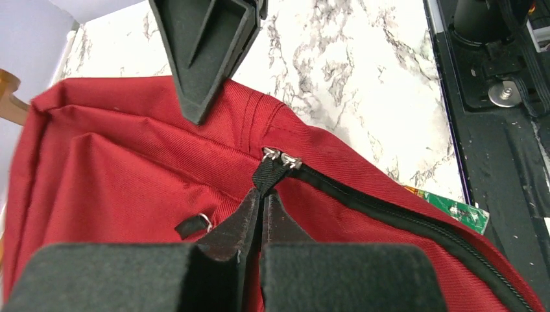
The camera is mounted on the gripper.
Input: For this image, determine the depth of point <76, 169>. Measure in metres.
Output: 0.221 metres
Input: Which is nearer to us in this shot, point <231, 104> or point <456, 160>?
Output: point <231, 104>
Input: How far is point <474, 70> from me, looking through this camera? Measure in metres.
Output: 0.297 metres
